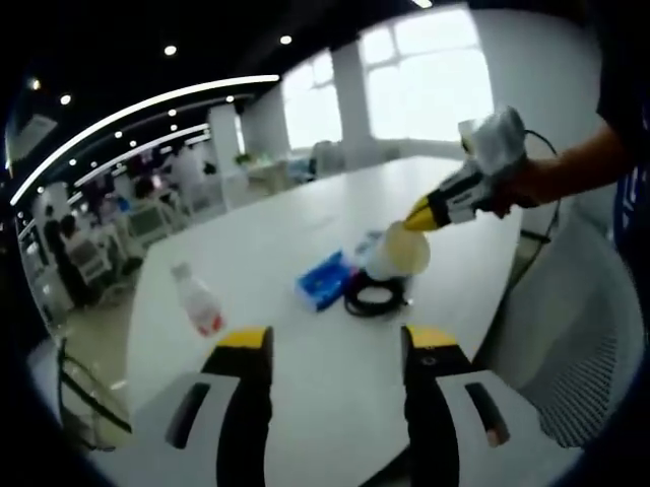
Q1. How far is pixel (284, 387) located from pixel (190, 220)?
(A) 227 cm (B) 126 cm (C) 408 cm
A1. A

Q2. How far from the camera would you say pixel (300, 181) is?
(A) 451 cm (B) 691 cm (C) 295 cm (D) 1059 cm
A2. C

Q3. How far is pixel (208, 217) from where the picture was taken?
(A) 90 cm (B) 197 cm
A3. B

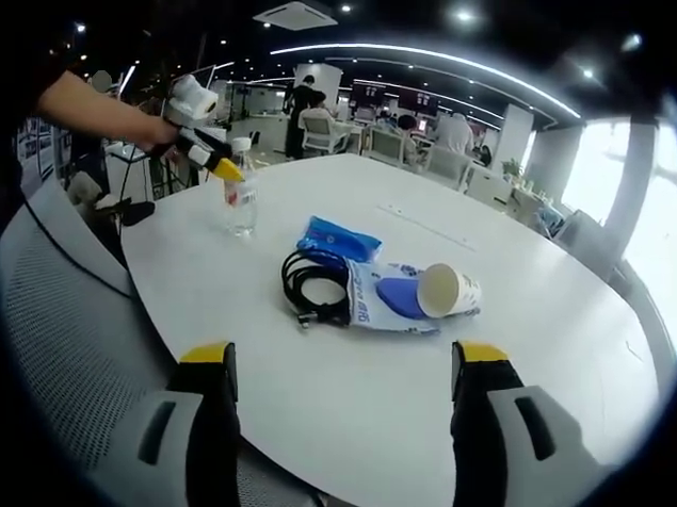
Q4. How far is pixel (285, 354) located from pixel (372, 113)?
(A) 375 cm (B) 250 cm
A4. A

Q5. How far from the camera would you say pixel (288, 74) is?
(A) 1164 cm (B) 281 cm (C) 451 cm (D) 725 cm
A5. C

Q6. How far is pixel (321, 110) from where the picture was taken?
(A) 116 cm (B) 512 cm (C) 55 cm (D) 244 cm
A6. D

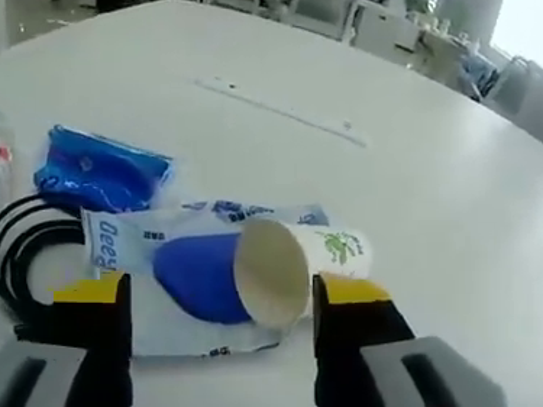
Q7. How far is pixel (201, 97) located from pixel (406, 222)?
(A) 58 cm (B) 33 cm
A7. B

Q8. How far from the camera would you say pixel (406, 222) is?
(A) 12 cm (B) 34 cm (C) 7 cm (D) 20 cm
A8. B

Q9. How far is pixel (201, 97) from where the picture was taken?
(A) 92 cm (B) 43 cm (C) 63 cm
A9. B

